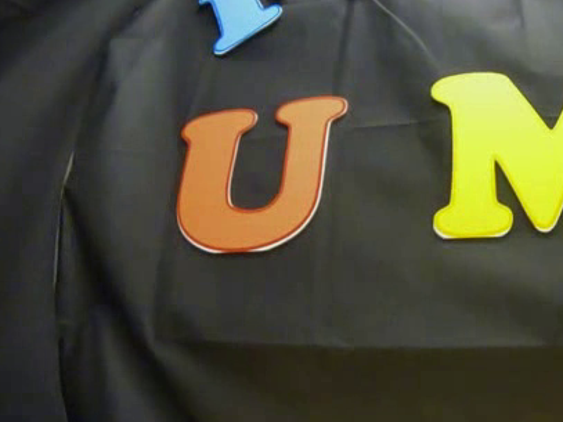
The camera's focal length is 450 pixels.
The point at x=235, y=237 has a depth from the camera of 66.3 cm.
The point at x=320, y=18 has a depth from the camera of 78.5 cm.
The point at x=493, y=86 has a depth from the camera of 59.6 cm.
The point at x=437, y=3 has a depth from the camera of 70.0 cm.
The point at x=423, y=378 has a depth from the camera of 49.5 cm.
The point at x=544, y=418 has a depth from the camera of 42.2 cm.
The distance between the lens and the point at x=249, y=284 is 62.6 cm.
